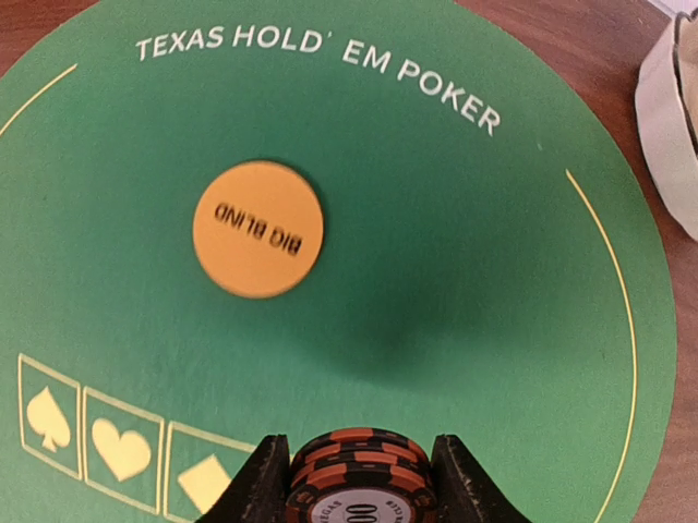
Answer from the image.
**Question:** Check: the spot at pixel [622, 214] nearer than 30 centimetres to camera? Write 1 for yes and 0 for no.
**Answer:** 1

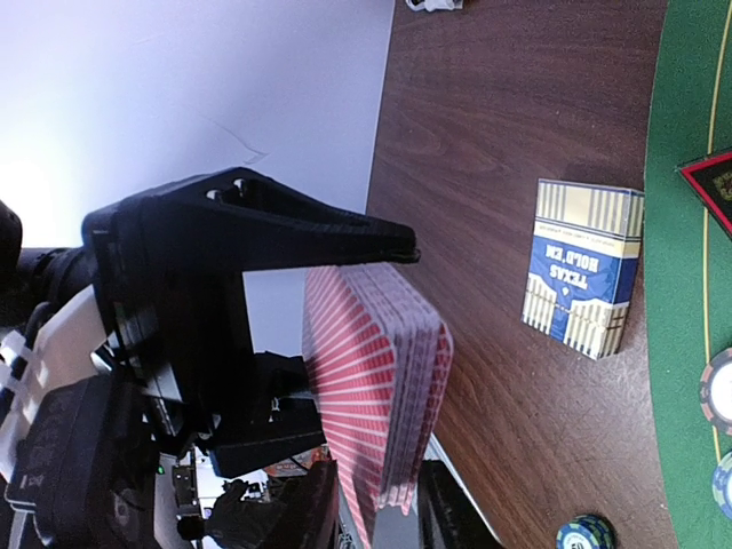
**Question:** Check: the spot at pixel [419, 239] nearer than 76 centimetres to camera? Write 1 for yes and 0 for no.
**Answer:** 1

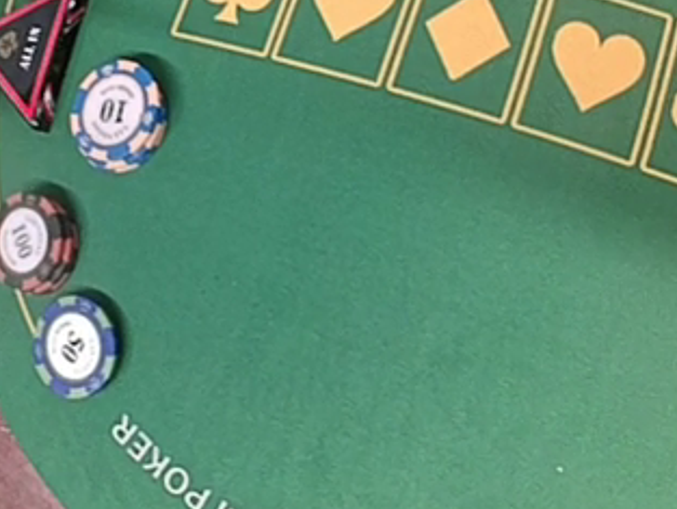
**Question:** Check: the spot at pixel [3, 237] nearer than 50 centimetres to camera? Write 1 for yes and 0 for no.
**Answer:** 1

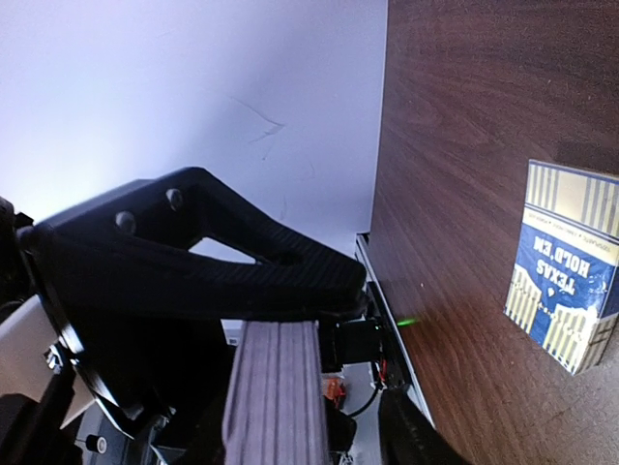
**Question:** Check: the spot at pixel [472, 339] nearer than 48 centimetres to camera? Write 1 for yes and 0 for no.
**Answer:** 1

